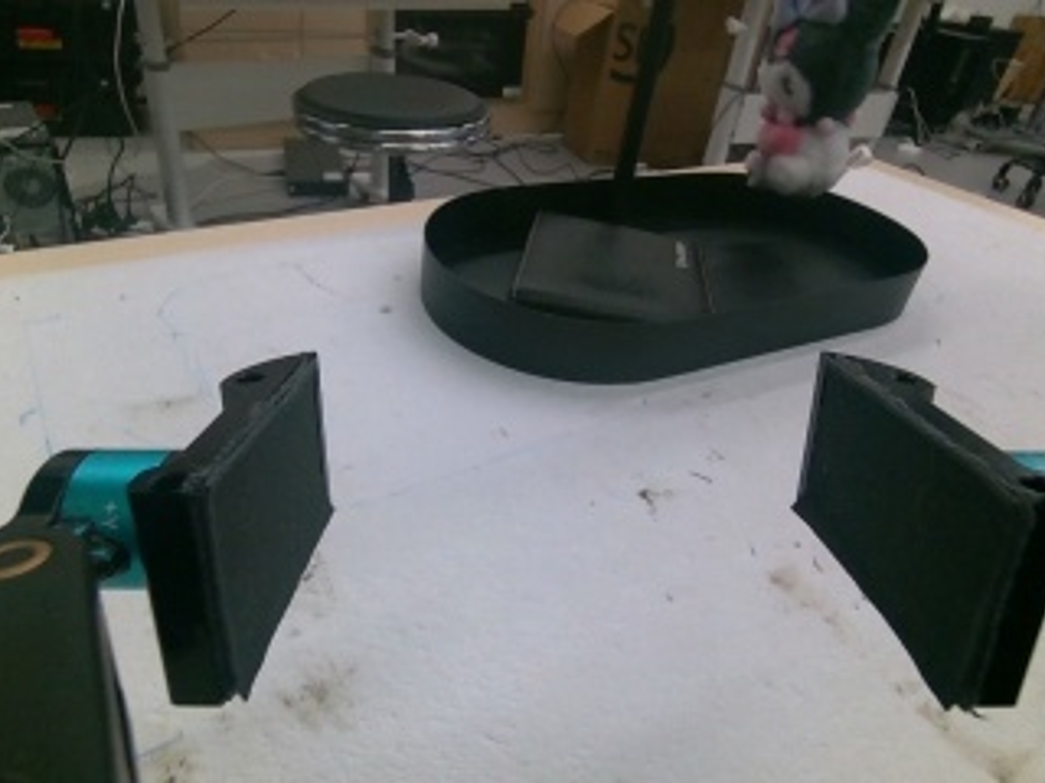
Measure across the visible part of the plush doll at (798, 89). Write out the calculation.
Actual span ~ 6.0 cm
Edge pixels: (757, 81), (860, 101)
Span in pixels = sqrt((860 - 757)**2 + (101 - 81)**2) = 105 px
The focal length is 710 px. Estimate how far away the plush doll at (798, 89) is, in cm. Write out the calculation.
Distance from the camera = focal length * actual span / span in pixels = 710 * 6.0 / 105 = 40.6 cm
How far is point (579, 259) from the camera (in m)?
0.364
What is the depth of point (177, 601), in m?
0.075
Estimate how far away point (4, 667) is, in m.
0.052
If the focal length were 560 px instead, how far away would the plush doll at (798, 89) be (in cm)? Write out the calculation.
Distance from the camera = focal length * actual span / span in pixels = 560 * 6.0 / 105 = 32.0 cm
